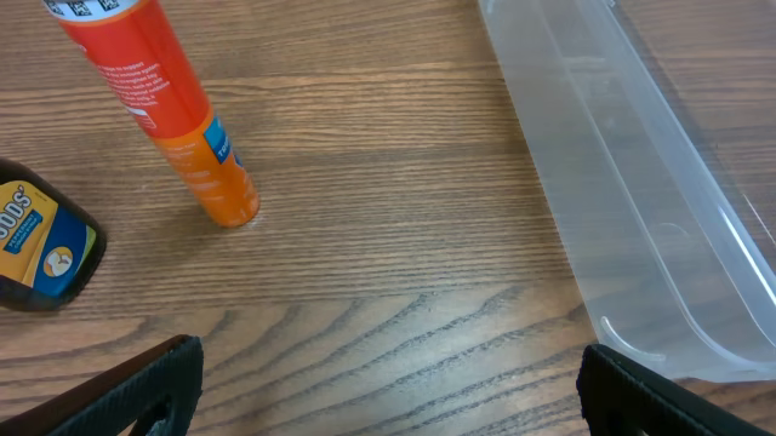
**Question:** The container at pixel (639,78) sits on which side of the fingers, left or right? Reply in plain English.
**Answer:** My answer: right.

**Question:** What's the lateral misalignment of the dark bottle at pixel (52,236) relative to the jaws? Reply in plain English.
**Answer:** Close to 0.149 meters to the left.

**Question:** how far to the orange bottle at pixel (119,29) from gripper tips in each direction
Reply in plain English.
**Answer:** To get to the orange bottle at pixel (119,29): 0.081 meters to the left, 0.072 meters up and 0.061 meters forward.

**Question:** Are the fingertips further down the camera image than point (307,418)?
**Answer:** No.

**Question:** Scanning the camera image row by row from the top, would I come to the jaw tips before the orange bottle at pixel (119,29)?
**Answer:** No.

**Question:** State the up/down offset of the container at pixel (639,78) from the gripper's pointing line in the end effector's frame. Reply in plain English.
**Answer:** Estimate: 0.041 meters up.

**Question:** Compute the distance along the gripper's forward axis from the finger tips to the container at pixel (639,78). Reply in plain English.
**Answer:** 0.216 meters.

